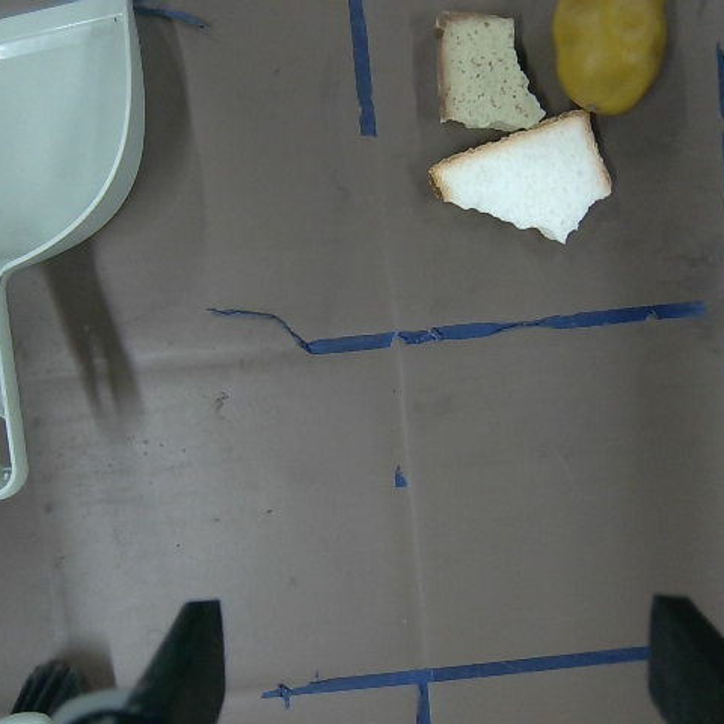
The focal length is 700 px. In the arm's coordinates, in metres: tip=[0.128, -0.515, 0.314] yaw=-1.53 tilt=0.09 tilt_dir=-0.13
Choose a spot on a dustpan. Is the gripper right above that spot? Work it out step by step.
Dustpan: pixel (21, 106)
Where the gripper would land: (394, 434)
Error right in the image ≈ -0.237 m
Error up in the image ≈ 0.220 m
Image right, in the arm's axes = (cos(yaw), sin(yaw)) = (cos(-1.53), sin(-1.53)) = (0.041, -0.999)
Image up, in the arm's axes = (-sin(yaw), cos(yaw)) = (0.999, 0.041)
Move = error right * image right + error up * image up = -0.237 * (0.041, -0.999) + 0.220 * (0.999, 0.041) = (0.210, 0.246) m
Goal = tip + move = (0.128, -0.515) + (0.210, 0.246) = (0.338, -0.269) m
Length of the move = sqrt(0.210^2 + 0.246^2) = 0.323 m
Lined up (within 0.02 m)? 0.323 >= 0.02, so no
